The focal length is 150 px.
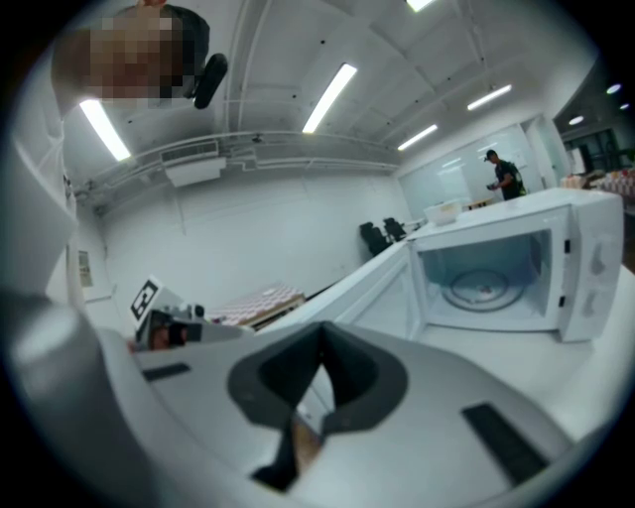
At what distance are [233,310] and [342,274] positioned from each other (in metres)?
2.584

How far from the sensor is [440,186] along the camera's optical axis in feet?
12.346

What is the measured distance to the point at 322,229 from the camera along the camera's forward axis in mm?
3403

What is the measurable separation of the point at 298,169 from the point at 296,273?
8.203 ft

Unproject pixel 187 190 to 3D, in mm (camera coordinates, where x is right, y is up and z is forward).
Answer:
(-2678, 1183, 2256)

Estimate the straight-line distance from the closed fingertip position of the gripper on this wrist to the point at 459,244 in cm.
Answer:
31.7

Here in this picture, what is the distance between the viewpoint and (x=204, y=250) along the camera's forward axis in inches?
91.50

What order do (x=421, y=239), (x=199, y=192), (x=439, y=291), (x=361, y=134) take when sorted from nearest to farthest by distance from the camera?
(x=421, y=239), (x=439, y=291), (x=199, y=192), (x=361, y=134)

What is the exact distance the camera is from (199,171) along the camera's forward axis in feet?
6.482

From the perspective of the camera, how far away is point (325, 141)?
134.74 inches

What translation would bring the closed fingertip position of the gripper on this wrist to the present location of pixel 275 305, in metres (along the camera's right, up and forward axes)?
(-0.340, -0.370, 0.952)

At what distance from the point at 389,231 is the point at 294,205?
7.294 ft

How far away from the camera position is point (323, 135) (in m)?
2.494

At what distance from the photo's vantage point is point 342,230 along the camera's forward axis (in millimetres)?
3627

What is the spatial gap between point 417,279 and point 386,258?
5.66 inches

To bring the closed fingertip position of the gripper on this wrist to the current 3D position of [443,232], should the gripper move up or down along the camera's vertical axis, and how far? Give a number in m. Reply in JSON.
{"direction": "up", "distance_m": 0.087}

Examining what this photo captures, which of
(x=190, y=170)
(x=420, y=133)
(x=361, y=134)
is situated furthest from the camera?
(x=361, y=134)

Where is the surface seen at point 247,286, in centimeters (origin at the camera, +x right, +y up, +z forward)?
(-137.5, -69.2, 256.9)

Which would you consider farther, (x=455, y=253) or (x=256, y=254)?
(x=256, y=254)

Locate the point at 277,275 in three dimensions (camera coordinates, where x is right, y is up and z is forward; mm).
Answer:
(-864, -513, 2834)

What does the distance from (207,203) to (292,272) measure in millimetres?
2184

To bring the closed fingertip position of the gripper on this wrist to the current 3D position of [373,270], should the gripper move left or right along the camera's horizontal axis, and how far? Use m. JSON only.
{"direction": "right", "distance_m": 0.088}

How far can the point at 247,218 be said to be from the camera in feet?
8.994

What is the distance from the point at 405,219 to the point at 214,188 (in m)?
5.646

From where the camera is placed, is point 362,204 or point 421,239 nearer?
point 421,239

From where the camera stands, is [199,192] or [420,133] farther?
[420,133]

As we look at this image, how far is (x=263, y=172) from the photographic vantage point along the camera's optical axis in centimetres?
300.9
